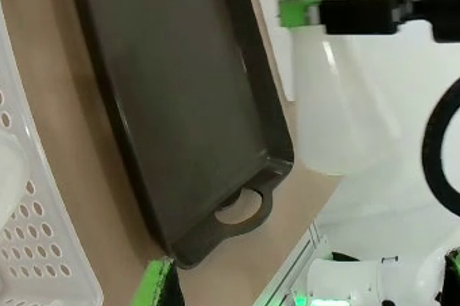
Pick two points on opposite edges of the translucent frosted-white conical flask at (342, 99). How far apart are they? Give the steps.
Real size ~ 7.7 cm
Opposite edges: (295, 102), (379, 97)
Apparent size = sqrt((379 - 295)**2 + (102 - 97)**2) = 84 px
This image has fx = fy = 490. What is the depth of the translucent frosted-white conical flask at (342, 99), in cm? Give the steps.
Depth = focal length * real size / apparent size = 490 * 7.7 / 84 = 44.9 cm
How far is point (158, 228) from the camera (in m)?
0.376
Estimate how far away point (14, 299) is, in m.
0.237
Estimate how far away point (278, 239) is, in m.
0.595
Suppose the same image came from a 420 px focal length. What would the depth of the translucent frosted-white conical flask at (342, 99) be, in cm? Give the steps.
Depth = focal length * real size / apparent size = 420 * 7.7 / 84 = 38.5 cm
